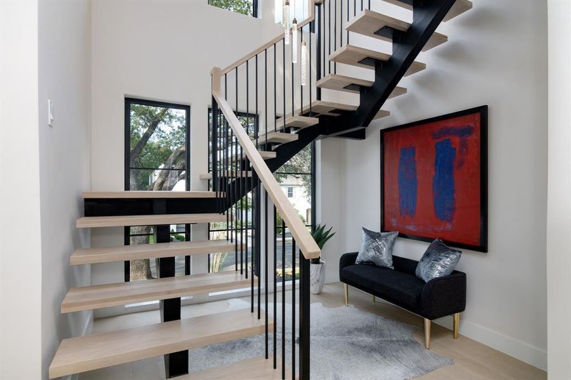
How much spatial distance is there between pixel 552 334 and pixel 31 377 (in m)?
2.69

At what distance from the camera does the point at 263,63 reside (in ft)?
13.5

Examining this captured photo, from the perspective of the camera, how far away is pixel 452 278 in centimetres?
274

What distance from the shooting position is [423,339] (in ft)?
9.28

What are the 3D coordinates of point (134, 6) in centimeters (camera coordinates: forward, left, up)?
(342, 164, 200)

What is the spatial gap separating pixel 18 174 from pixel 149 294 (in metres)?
0.86

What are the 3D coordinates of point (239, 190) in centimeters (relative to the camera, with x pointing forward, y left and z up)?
(295, 43, 0)

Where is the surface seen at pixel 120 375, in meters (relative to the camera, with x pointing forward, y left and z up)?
(2.29, 1.20, -1.34)

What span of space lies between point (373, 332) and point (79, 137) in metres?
3.09

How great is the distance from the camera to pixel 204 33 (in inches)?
150

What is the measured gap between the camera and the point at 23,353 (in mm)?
1366

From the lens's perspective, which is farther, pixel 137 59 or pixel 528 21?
pixel 137 59

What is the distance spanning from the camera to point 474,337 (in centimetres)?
284

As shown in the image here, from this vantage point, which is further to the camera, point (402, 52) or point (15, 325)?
point (402, 52)

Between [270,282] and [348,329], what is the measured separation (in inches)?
57.9

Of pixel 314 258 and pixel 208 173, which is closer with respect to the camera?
pixel 314 258

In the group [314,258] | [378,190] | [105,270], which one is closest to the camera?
[314,258]

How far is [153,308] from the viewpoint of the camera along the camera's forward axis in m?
3.51

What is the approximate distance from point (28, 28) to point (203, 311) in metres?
2.93

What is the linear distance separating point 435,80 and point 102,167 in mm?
3568

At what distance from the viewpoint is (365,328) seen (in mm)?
3055

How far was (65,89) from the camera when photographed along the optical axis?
202 centimetres

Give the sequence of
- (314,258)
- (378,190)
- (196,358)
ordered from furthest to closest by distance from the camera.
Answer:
1. (378,190)
2. (196,358)
3. (314,258)
